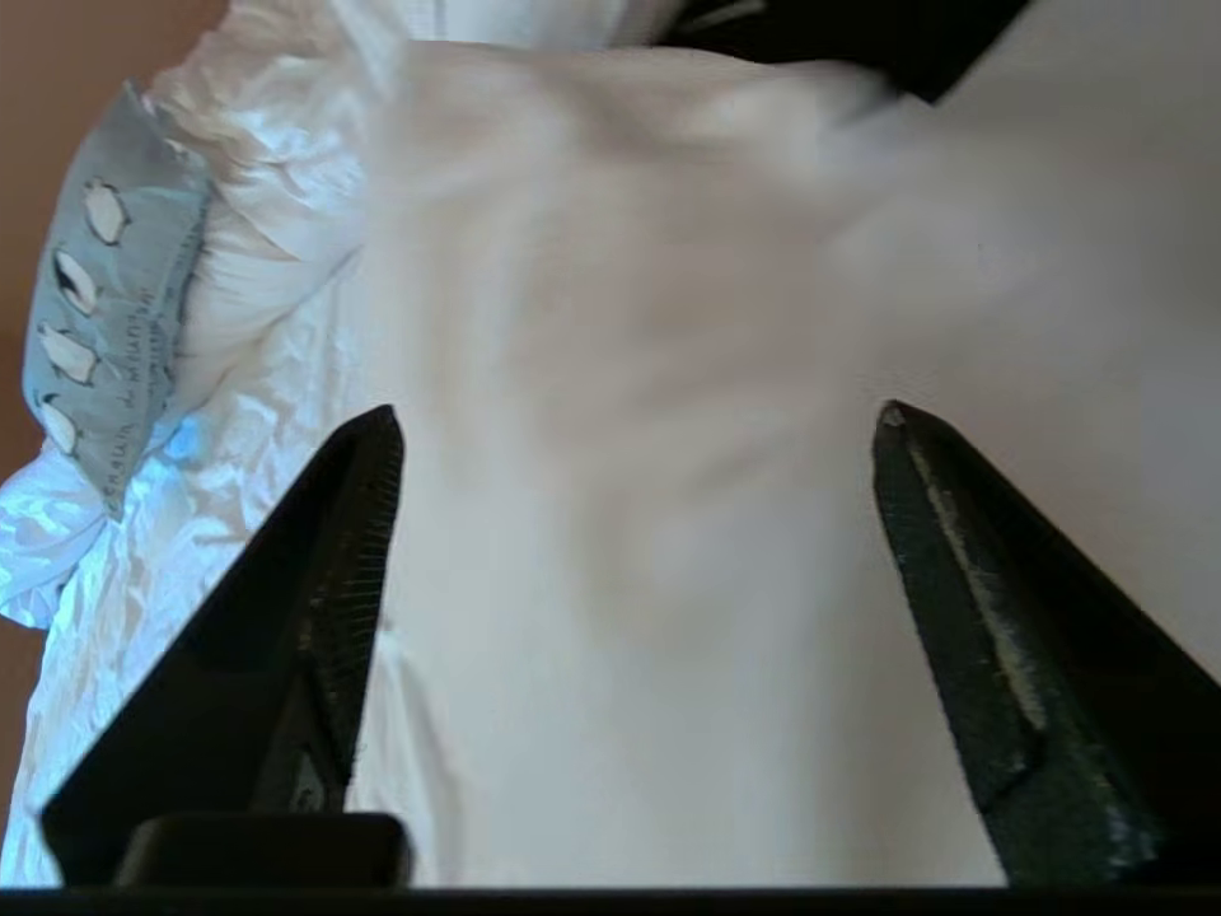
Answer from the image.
The true width of the penguin pillow at (127, 224) is 21 cm.
Measured end to end, the penguin pillow at (127, 224) is approximately 53 cm.
